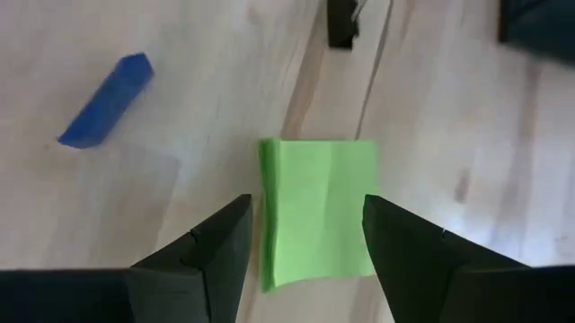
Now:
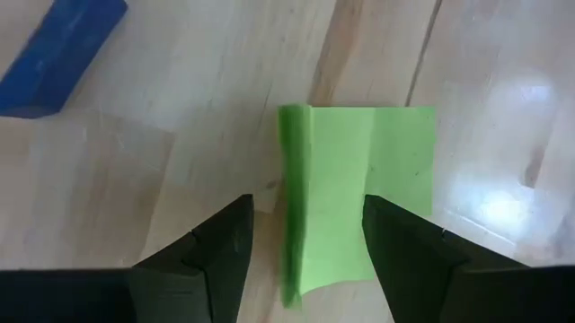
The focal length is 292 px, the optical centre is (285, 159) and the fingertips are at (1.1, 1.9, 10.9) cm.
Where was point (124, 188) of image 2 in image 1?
[142, 201]
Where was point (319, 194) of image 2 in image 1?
[289, 207]
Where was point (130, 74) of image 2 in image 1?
[153, 117]
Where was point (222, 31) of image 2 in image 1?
[218, 87]
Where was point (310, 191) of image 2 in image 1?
[283, 203]
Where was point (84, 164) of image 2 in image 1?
[114, 182]
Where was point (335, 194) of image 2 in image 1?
[302, 205]
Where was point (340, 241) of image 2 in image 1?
[307, 243]
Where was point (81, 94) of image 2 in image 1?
[117, 131]
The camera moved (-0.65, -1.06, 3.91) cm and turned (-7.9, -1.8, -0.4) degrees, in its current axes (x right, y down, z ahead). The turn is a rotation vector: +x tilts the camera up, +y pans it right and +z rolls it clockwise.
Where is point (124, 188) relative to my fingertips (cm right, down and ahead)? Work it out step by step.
Match in image 1: (142, 201)
Lens distortion: small
Corrected for the turn = (142, 201) rotated by (7.9, 1.8, 0.4) degrees = (154, 159)
Parallax in x = 154 - 124 = 30 px
Pixels from centre = 154 - 285 = -131 px
Depth = (focal length * move right - pixels from centre * move ahead) / parallax = (292 * (-0.65) - (-131) * 3.91) / 30 = (-189.8 - (-512.21)) / 30 = 322.41 / 30 = 10.7 cm
Right of the camera = (x - centre x) * depth / focal length = (124 - 285) * 10.7 / 292 = -5.9 cm
Down from the camera = (y - centre y) * depth / focal length = (188 - 159) * 10.7 / 292 = 1.1 cm
Offset = (right, down, depth) - fingertips = (-5.9, 1.1, 10.7) - (1.1, 1.9, 10.9) = (-7.0, -0.8, -0.2) cm
Would the fingertips close on that exact spot? no
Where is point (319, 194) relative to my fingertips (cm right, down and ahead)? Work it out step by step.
Match in image 1: (289, 207)
Lens distortion: small
Corrected for the turn = (289, 207) rotated by (7.9, 1.8, 0.4) degrees = (298, 166)
Parallax in y = 166 - 194 = -28 px
Pixels from centre = 166 - 159 = 7 px
Depth = (focal length * move down - pixels from centre * move ahead) / parallax = (292 * (-1.06) - 7 * 3.91) / (-28) = (-309.52 - 27.37) / (-28) = -336.89 / (-28) = 12.0 cm
Right of the camera = (x - centre x) * depth / focal length = (319 - 285) * 12.0 / 292 = 1.4 cm
Down from the camera = (y - centre y) * depth / focal length = (194 - 159) * 12.0 / 292 = 1.4 cm
Offset = (right, down, depth) - fingertips = (1.4, 1.4, 12.0) - (1.1, 1.9, 10.9) = (0.3, -0.5, 1.1) cm
Would the fingertips close on that exact spot? maybe
